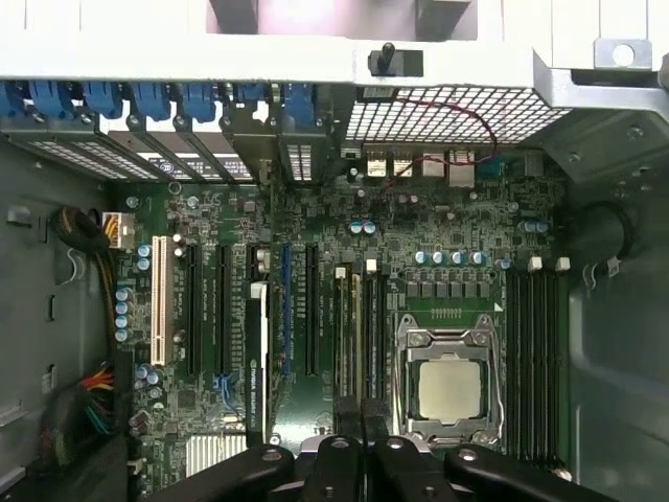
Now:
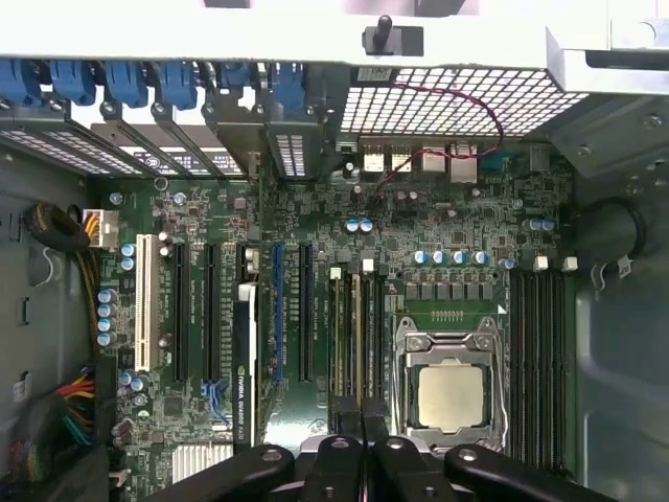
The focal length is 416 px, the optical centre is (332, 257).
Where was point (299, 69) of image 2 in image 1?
[309, 86]
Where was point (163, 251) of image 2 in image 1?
[177, 252]
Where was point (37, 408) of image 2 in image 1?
[63, 398]
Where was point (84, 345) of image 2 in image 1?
[102, 341]
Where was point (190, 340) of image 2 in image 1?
[203, 336]
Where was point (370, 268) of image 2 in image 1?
[373, 268]
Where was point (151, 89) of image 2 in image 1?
[173, 103]
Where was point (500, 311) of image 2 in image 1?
[496, 308]
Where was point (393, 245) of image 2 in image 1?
[395, 246]
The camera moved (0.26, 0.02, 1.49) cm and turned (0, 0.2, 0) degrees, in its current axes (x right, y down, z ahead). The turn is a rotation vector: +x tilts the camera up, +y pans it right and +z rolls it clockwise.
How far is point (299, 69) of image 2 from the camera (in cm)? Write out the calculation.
Match in image 1: (309, 86)
Lens distortion: small
Corrected for the turn = (309, 86) rotated by (0, -0.2, 0) degrees = (308, 86)
Shift in y = 86 - 69 = 17 px
Pixels from centre = 86 - 257 = -171 px
Depth = (focal length · move down - pixels from centre · move ahead) / shift = (416 · 0.02 - (-171) · 1.49) / 17 = (8.32 - (-254.79)) / 17 = 263.11 / 17 = 15.5 cm
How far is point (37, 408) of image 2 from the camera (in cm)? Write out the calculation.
Match in image 1: (63, 398)
Lens distortion: small
Corrected for the turn = (63, 398) rotated by (0, -0.2, 0) degrees = (61, 398)
Shift in x = 61 - 37 = 24 px
Pixels from centre = 61 - 332 = -271 px
Depth = (focal length · move right - pixels from centre · move ahead) / shift = (416 · 0.26 - (-271) · 1.49) / 24 = (108.16 - (-403.79)) / 24 = 511.95 / 24 = 21.3 cm
